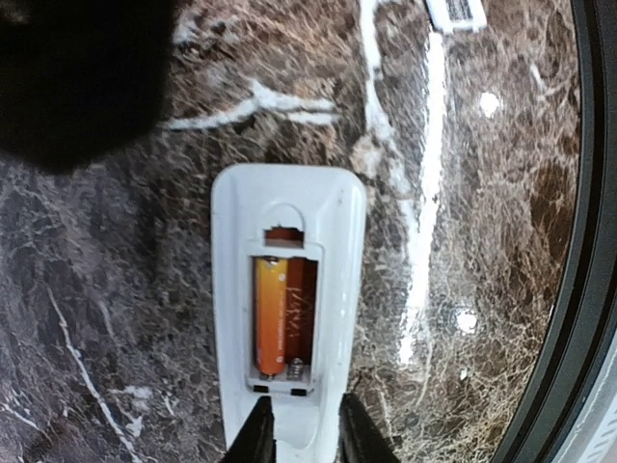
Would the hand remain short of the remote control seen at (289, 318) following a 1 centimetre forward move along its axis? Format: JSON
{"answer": true}
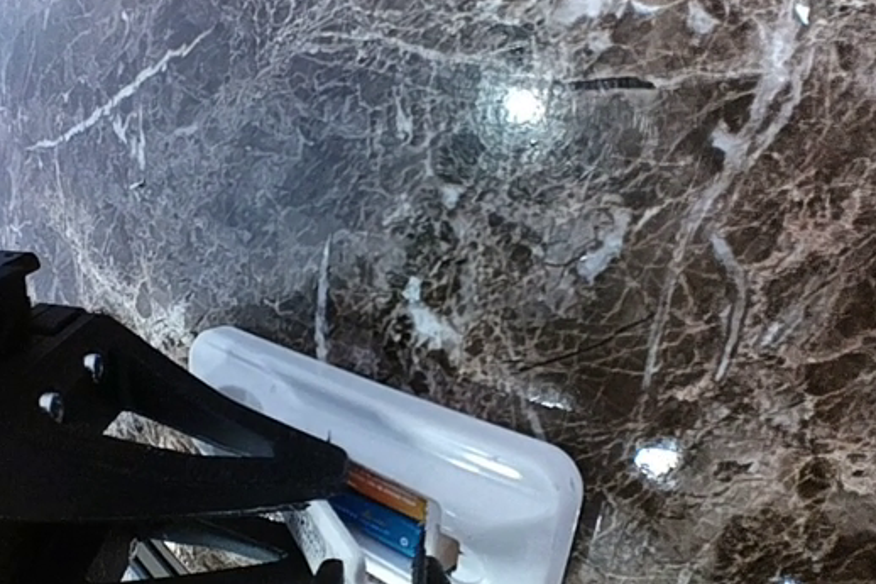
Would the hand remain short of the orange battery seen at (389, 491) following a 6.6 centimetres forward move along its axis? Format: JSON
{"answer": false}
